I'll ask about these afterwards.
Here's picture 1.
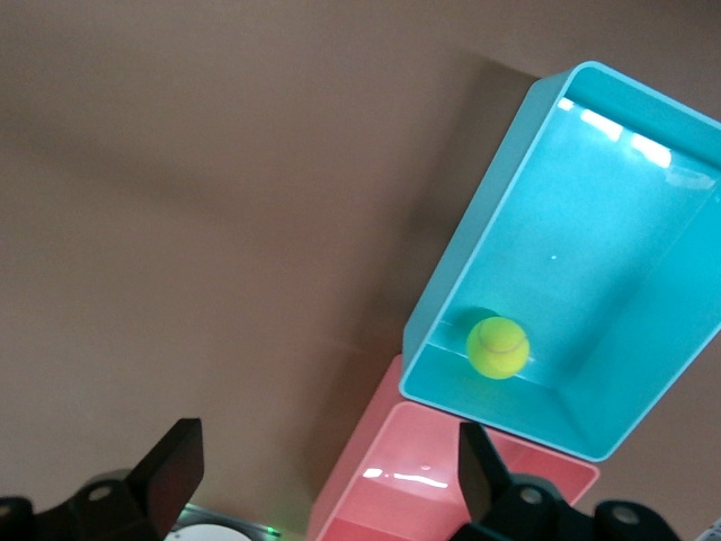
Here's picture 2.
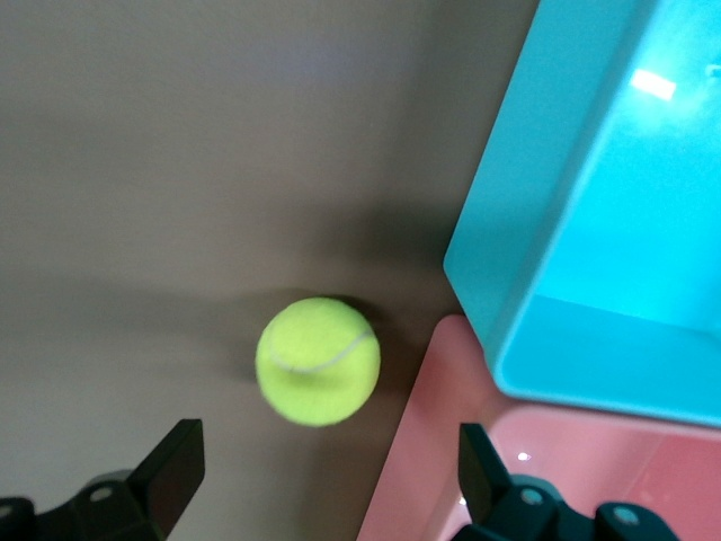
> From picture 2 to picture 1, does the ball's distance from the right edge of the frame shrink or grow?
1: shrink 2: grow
1
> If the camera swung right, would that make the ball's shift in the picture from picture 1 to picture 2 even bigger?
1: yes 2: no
1
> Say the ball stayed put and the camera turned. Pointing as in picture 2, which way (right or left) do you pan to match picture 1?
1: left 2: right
1
